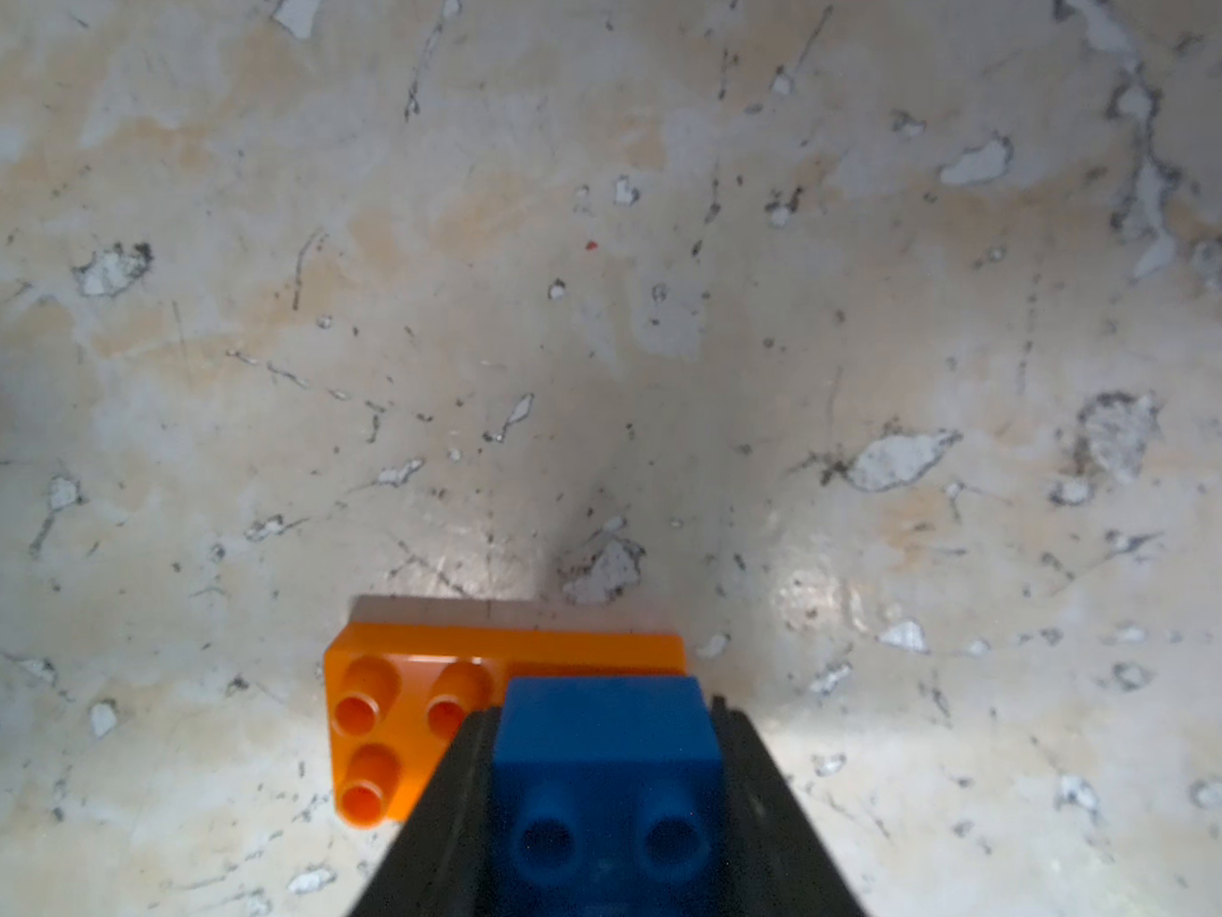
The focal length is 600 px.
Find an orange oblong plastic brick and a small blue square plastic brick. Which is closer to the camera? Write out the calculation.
Orange oblong plastic brick: at (410, 677), depth ≈ 9.8 cm
Small blue square plastic brick: at (606, 760), depth ≈ 7.3 cm
Comparison: 7.3 < 9.8
Closer: small blue square plastic brick
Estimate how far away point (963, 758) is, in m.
0.111
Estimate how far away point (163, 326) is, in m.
0.105
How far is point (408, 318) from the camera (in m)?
0.103
